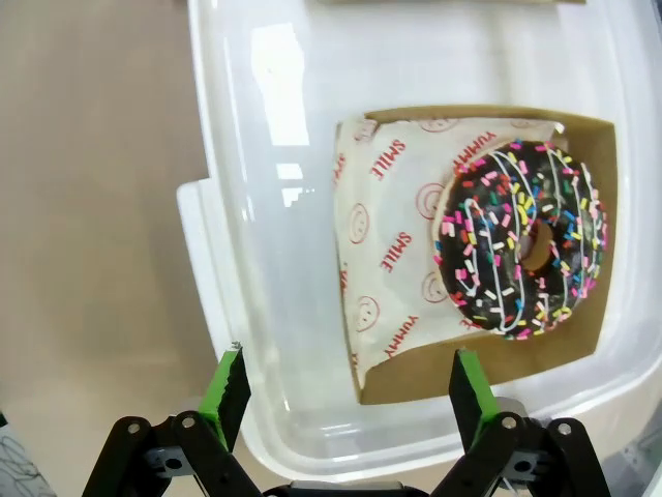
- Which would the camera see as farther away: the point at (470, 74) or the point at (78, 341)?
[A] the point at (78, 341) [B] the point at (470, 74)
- A
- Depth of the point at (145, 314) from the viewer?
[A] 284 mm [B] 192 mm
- B
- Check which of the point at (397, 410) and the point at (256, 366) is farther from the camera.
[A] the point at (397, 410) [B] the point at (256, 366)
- A
